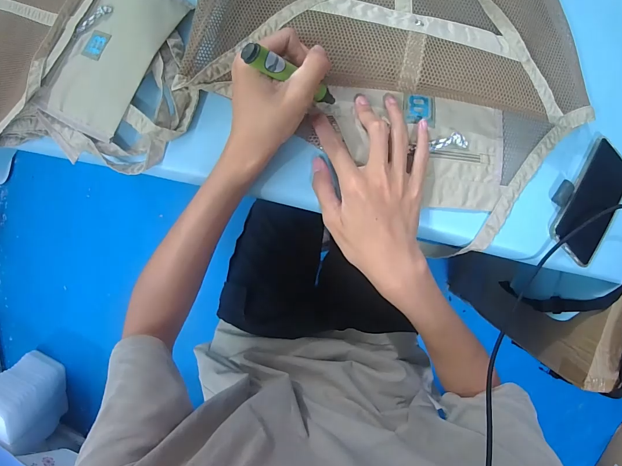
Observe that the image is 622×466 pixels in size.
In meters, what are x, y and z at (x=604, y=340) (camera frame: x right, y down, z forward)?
(0.460, 0.168, 0.399)

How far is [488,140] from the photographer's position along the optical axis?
35.0 centimetres

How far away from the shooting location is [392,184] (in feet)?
1.065

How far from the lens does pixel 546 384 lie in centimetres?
116.2

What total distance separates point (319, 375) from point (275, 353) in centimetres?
7.1

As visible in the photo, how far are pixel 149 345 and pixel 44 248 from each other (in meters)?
1.229

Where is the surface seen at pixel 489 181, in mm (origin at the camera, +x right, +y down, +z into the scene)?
(195, -58, 355)

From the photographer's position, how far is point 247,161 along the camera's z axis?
31.2 centimetres

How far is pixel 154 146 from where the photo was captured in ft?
1.182

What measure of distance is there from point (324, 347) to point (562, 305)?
15.35 inches

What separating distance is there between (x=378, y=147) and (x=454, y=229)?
12.7 centimetres

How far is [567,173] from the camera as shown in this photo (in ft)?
1.154

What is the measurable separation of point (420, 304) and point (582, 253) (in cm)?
23.9

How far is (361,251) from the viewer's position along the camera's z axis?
0.336 metres

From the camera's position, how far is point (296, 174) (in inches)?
14.46

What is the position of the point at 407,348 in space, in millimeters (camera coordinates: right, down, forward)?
(152, 183, 529)

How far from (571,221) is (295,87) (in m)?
0.352

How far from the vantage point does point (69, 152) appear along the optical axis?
1.136 feet
